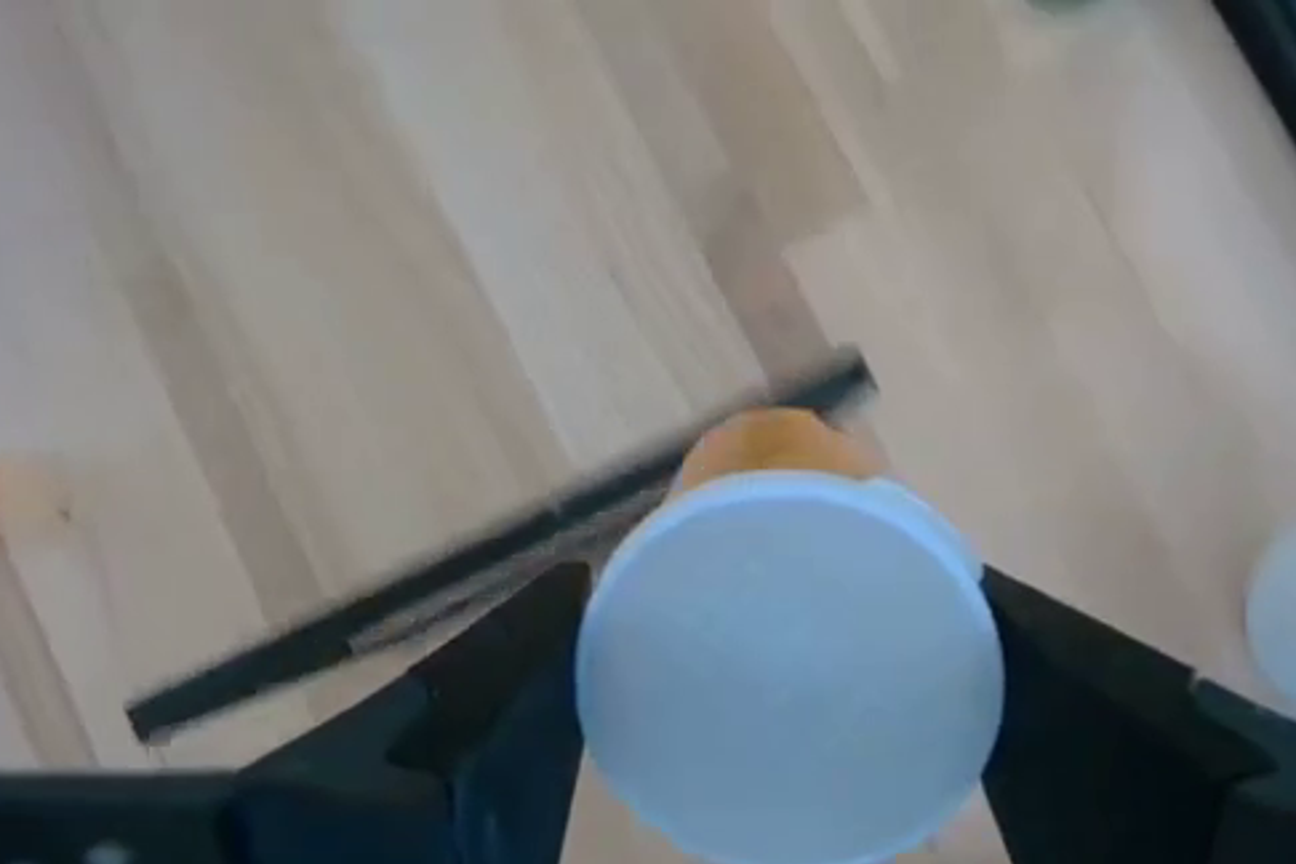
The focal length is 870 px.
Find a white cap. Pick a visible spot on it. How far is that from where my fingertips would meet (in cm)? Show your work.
Where the fingertips would meet: pixel (768, 626), depth ~ 10.9 cm
White cap: pixel (782, 665), depth ~ 8.7 cm
Ahead = object depth - fingertip depth = 8.7 - 10.9 = -2.2 cm
Right of the fingertips ~ -0.1 cm
Down from the fingertips ~ 0.0 cm
Total distance = sqrt(ahead**2 + right**2 + down**2) = sqrt((-2.2)**2 + (-0.1)**2 + 0.0**2) = 2.2 cm
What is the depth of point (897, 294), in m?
0.41
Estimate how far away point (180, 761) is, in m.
0.39
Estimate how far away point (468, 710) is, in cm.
7.1
